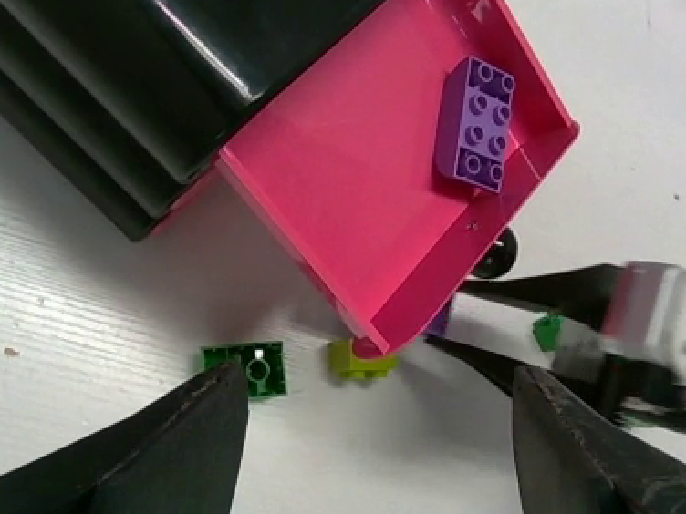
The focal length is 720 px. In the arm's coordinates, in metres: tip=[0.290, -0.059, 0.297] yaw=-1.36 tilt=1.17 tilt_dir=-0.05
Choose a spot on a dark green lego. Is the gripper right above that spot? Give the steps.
Dark green lego: at (263, 365)
Going straight down, the gripper lands at: (125, 425)
Error right in the picture ≈ 0.070 m
Error up in the picture ≈ 0.035 m
Picture right, in the arm's axes = (cos(yaw), sin(yaw)) = (cos(-1.36), sin(-1.36)) = (0.209, -0.978)
Picture up, in the arm's axes = (-sin(yaw), cos(yaw)) = (0.978, 0.209)
Move = error right × picture right + error up × picture up = 0.070 × (0.209, -0.978) + 0.035 × (0.978, 0.209) = (0.049, -0.061) m
Goal = tip + move = (0.290, -0.059) + (0.049, -0.061) = (0.339, -0.120) m
Distance to move = √(0.049² + (-0.061)²) = 0.078 m
Lined up (within 0.02 m)? 0.078 ≥ 0.02, so no
